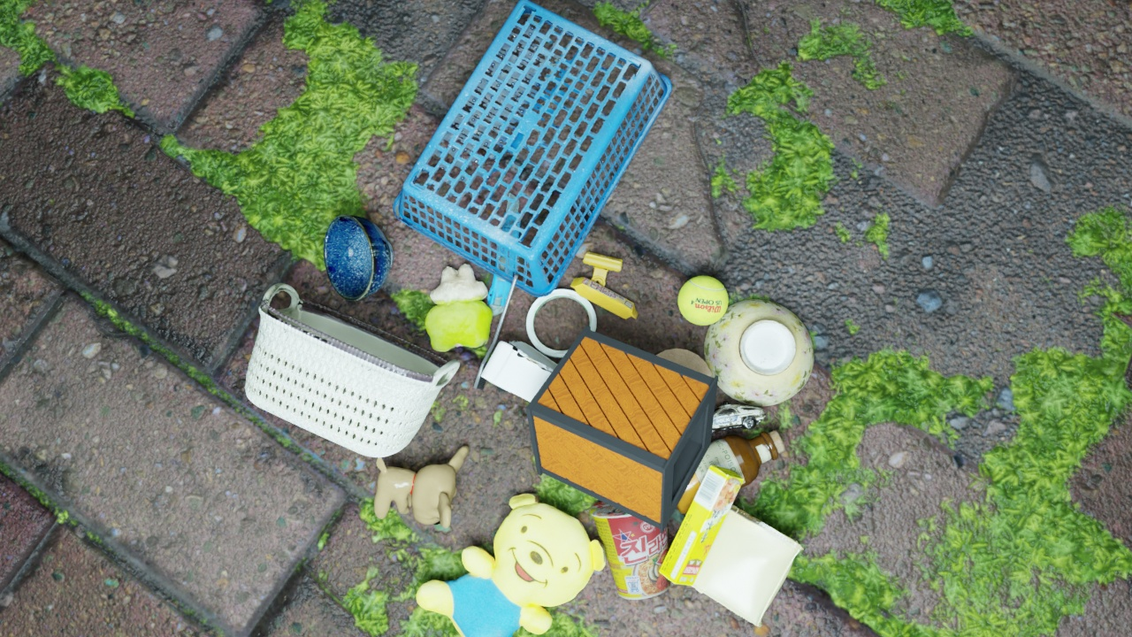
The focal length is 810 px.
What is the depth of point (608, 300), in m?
1.08
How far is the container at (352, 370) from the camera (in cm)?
102.2
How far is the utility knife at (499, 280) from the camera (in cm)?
111.4
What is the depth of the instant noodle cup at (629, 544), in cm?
101.8
